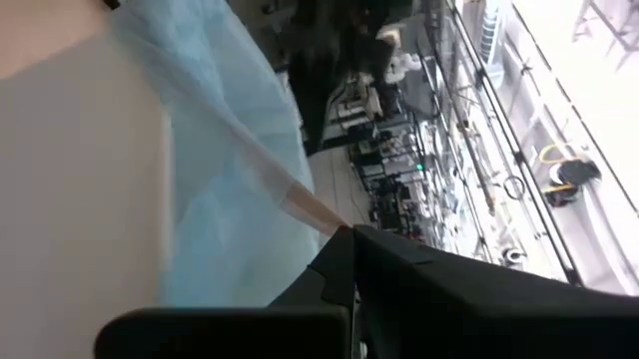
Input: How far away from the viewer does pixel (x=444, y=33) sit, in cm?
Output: Looking through the camera, pixel (x=444, y=33) is about 502.4 cm away.
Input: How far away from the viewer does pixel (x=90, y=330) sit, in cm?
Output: Looking through the camera, pixel (x=90, y=330) is about 36.5 cm away.
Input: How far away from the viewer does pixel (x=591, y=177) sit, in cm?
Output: Looking through the camera, pixel (x=591, y=177) is about 334.5 cm away.
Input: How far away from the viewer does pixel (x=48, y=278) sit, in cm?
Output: Looking through the camera, pixel (x=48, y=278) is about 33.6 cm away.
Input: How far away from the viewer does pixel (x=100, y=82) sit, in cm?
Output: Looking through the camera, pixel (x=100, y=82) is about 45.1 cm away.
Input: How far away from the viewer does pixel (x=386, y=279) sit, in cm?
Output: Looking through the camera, pixel (x=386, y=279) is about 6.8 cm away.
